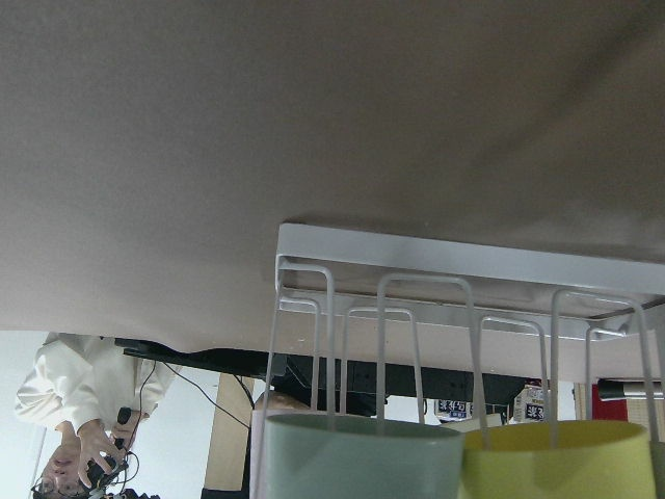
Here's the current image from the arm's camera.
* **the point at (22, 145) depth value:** 16.2 centimeters
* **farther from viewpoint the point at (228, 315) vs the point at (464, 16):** the point at (228, 315)
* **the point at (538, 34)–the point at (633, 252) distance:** 14.8 centimeters
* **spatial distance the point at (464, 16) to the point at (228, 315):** 39.7 centimeters
